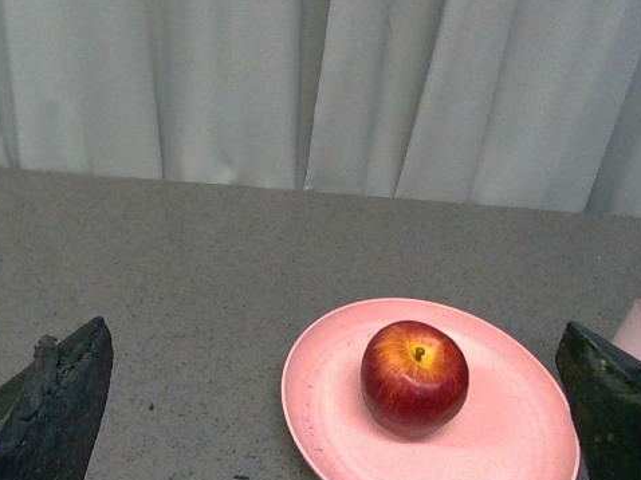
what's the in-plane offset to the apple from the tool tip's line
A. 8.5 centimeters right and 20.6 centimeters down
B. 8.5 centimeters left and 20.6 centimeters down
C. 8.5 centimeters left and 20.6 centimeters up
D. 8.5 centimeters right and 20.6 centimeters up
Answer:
A.
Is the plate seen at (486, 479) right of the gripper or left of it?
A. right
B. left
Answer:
A.
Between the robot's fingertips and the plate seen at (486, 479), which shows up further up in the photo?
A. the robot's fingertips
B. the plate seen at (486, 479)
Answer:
A.
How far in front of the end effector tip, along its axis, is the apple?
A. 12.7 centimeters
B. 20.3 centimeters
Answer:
B.
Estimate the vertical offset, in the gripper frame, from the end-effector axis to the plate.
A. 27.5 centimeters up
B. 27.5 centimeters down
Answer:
B.
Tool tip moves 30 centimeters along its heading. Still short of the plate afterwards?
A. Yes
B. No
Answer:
B.
